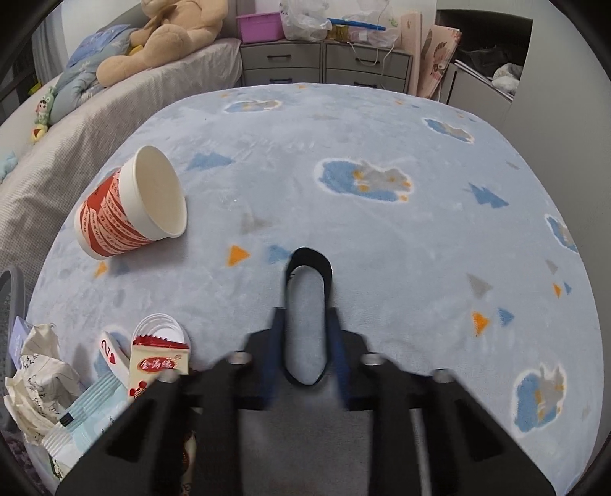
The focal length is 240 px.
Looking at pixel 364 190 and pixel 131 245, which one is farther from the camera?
pixel 364 190

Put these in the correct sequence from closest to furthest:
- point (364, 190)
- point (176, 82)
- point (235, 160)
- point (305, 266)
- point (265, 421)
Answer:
1. point (265, 421)
2. point (305, 266)
3. point (364, 190)
4. point (235, 160)
5. point (176, 82)

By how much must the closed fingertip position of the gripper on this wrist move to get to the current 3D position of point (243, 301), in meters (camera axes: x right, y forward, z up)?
(-0.038, 0.006, 0.009)

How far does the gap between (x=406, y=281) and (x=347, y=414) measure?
88mm

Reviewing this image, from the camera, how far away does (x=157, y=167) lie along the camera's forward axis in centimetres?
13.7

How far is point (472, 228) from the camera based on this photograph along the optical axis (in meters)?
0.16

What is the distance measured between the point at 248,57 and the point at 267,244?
136.0 centimetres

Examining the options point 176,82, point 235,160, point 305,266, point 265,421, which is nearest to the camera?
point 265,421

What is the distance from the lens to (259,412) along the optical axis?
10.1 cm

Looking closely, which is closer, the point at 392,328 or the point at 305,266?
the point at 392,328

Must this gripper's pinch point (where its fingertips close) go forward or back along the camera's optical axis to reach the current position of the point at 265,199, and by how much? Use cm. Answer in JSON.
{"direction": "forward", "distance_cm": 5.0}

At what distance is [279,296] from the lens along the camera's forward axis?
0.14 meters

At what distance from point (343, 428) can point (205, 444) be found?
0.08 metres

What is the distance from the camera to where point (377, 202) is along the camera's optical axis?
0.18 meters

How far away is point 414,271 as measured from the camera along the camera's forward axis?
144 millimetres

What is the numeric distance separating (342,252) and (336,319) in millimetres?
56

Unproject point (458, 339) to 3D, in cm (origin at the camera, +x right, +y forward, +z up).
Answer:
(9.5, 11.7, -5.2)

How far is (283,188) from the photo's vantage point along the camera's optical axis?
0.19 metres

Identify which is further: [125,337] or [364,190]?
[364,190]

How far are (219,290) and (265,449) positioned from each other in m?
0.10

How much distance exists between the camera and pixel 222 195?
0.18 metres

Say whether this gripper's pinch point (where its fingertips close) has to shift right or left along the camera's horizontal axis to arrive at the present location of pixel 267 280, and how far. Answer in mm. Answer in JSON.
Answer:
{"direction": "left", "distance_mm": 25}

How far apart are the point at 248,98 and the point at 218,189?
235 millimetres

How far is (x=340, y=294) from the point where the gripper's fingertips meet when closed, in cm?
2.5

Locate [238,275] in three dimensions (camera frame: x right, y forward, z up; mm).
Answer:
(-43, 144, -12)

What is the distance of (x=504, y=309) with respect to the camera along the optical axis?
124 mm

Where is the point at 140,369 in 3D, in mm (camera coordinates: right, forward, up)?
(-75, 78, -52)
